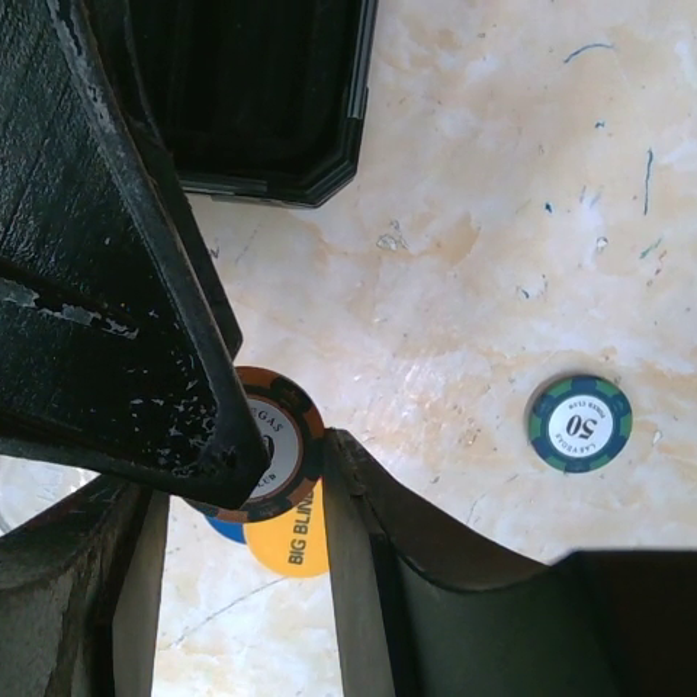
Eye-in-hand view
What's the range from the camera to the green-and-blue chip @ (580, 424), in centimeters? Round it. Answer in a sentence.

From the viewpoint of this photo, the green-and-blue chip @ (580, 424) is 25 centimeters away.

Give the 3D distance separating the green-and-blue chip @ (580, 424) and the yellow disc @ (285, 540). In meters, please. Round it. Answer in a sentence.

The actual distance between the green-and-blue chip @ (580, 424) and the yellow disc @ (285, 540) is close to 0.13 meters.

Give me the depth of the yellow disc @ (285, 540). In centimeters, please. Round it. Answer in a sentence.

The yellow disc @ (285, 540) has a depth from the camera of 26 centimeters.

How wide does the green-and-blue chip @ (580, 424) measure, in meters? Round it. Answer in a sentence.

The width of the green-and-blue chip @ (580, 424) is 0.04 meters.

